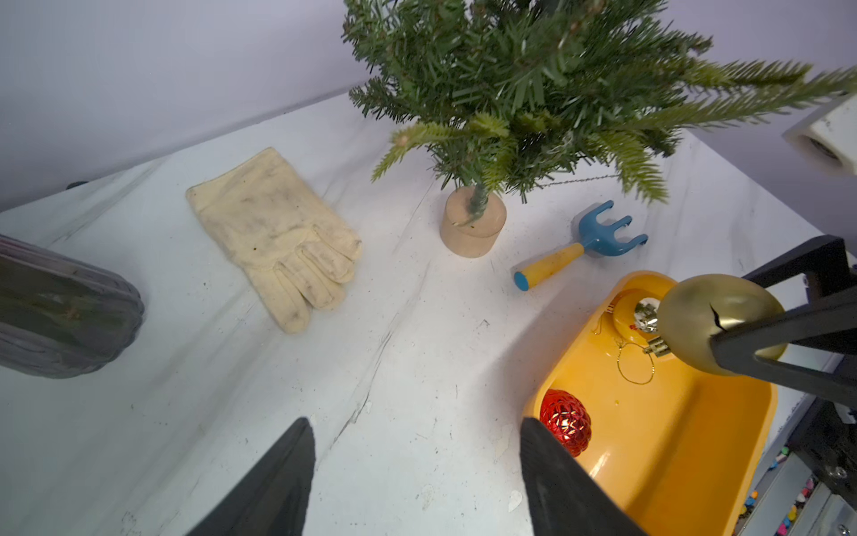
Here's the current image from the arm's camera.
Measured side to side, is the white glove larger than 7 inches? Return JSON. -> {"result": false}
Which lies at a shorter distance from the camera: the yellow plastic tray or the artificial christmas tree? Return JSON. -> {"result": "artificial christmas tree"}
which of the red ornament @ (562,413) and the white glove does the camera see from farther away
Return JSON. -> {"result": "white glove"}
